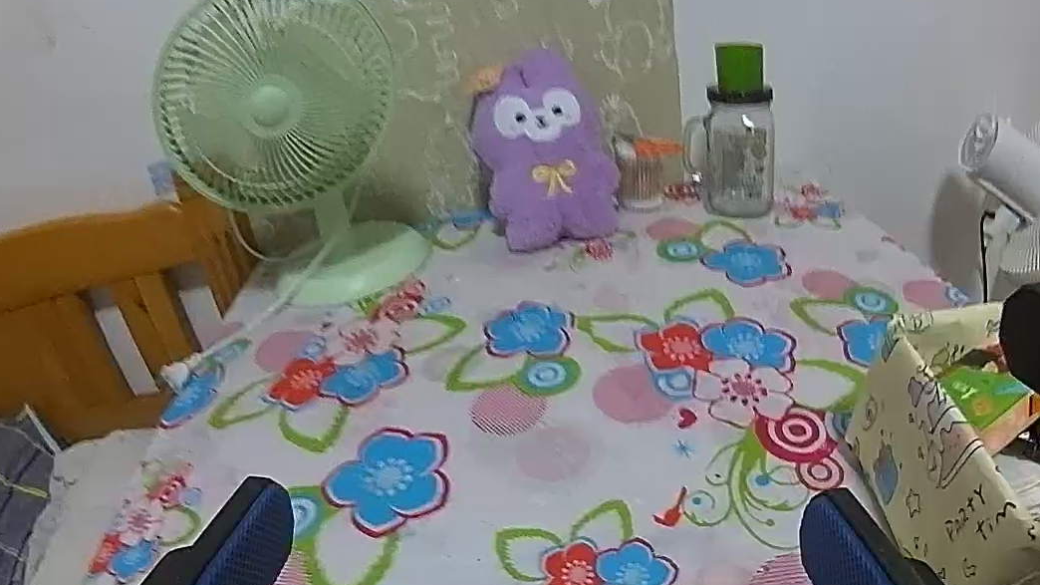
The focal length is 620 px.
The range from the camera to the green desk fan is 0.436 metres.
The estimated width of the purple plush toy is 0.127 metres.
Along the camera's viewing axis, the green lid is 0.574 metres out.
